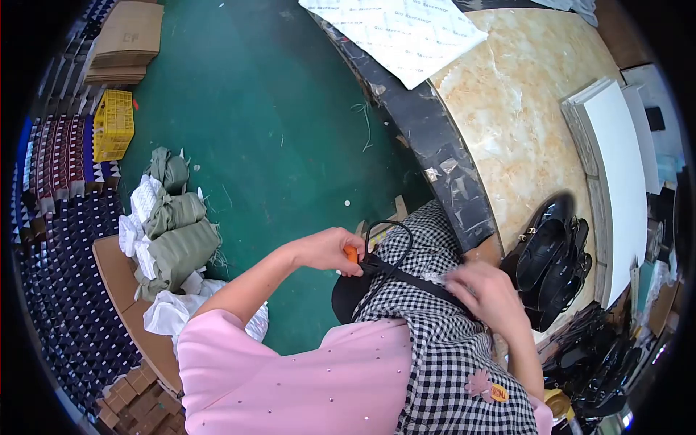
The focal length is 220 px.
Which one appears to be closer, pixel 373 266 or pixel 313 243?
pixel 313 243

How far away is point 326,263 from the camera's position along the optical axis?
33.8 cm

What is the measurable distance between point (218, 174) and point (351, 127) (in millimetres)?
859

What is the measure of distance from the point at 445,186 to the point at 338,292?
0.906ft

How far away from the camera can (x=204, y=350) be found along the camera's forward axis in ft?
0.578

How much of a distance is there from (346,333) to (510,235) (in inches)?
13.00

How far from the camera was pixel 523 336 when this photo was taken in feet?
0.714

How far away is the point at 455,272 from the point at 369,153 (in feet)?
2.774

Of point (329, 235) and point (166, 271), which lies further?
point (166, 271)

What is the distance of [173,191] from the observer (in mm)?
1293

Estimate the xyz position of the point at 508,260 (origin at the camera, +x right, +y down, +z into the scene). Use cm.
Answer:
(29.2, 6.9, 33.7)

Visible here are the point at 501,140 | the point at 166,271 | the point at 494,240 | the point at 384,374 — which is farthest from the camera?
the point at 166,271

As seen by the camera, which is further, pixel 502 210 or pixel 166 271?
pixel 166 271

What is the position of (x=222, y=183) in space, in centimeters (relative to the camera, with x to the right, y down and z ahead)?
(-81.1, -24.6, 120.1)

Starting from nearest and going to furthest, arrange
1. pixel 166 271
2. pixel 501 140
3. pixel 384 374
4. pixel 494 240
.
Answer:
pixel 384 374, pixel 501 140, pixel 494 240, pixel 166 271

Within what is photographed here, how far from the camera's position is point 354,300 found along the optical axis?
0.388 meters

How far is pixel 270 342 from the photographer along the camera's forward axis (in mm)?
1317

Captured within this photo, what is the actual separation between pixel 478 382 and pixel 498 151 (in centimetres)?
34.6

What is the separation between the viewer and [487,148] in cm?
31.3

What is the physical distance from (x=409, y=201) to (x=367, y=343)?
35.27 inches

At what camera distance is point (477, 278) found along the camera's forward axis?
268 millimetres

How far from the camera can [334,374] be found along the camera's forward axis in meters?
0.164

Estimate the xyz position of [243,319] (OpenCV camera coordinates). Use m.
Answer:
(-0.159, 0.140, 0.274)
